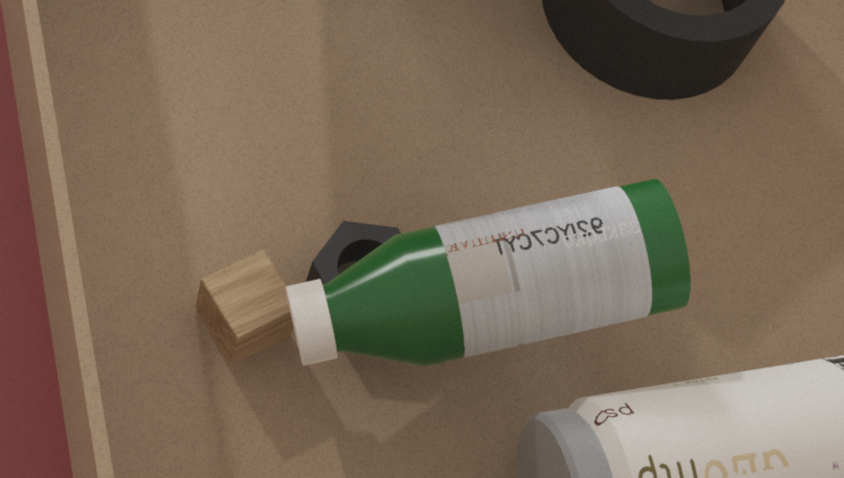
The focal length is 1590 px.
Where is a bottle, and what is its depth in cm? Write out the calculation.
Position in the image: (502, 280)
Endpoints: (294, 326), (684, 239)
Size in pixels = sqrt((684 - 294)^2 + (326 - 239)^2) = 400 px
Physical size: about 14.5 cm
Distance from the camera = focal length * physical size / size in pixels = 1590 * 14.5 / 400 = 57.6 cm
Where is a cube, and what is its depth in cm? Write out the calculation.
Position in the image: (245, 307)
Endpoints: (226, 266), (266, 347)
Size in pixels = sqrt((266 - 226)^2 + (347 - 266)^2) = 90 px
Physical size: about 3.6 cm
Distance from the camera = focal length * physical size / size in pixels = 1590 * 3.6 / 90 = 63.6 cm
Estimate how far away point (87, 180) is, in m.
0.640
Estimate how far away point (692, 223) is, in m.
0.691
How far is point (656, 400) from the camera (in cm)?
57.9
